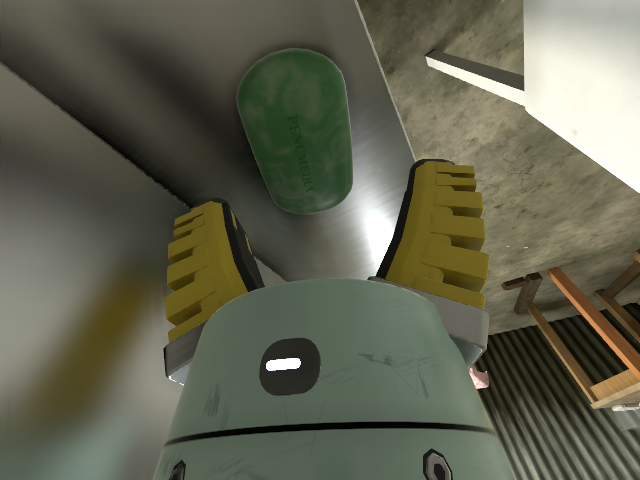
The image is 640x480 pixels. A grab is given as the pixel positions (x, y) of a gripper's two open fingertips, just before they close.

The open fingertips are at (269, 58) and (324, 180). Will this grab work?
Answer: No

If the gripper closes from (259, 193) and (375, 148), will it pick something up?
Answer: Yes

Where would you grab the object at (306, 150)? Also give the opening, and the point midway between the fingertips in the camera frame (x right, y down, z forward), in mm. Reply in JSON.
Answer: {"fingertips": [[242, 149], [368, 124]], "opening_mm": 76, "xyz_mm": [-10, -61, 140]}

